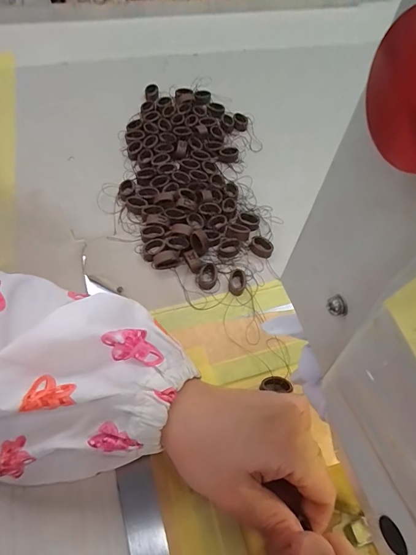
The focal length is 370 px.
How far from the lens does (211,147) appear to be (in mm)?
392

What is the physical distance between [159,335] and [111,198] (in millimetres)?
172

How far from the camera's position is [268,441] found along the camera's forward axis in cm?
19.3

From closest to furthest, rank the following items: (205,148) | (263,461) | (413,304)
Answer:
(413,304)
(263,461)
(205,148)

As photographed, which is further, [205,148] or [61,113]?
[61,113]

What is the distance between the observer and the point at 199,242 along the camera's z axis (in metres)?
0.314

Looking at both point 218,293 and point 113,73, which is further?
point 113,73

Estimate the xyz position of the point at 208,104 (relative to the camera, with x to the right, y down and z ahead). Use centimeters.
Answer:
(0.0, -20.2, 43.3)

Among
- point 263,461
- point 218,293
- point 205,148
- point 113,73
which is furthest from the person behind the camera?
point 113,73

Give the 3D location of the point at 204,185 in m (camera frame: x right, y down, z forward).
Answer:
(-0.003, -0.088, 0.355)

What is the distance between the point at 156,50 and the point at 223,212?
0.314 m

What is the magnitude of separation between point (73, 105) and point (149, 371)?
51.2cm

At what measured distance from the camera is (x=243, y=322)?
29.2 cm

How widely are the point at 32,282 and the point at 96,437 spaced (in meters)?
0.108

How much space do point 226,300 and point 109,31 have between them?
1.371 ft

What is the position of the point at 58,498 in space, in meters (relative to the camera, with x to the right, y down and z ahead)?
(-0.093, 0.137, 0.230)

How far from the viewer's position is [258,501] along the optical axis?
0.641ft

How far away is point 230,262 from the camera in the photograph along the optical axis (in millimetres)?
322

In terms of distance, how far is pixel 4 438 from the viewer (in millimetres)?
216

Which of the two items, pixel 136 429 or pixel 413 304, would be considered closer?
pixel 413 304

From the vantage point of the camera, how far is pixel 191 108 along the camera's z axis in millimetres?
421

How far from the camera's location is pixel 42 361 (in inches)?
7.80

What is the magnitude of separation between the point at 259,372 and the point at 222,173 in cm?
20.5
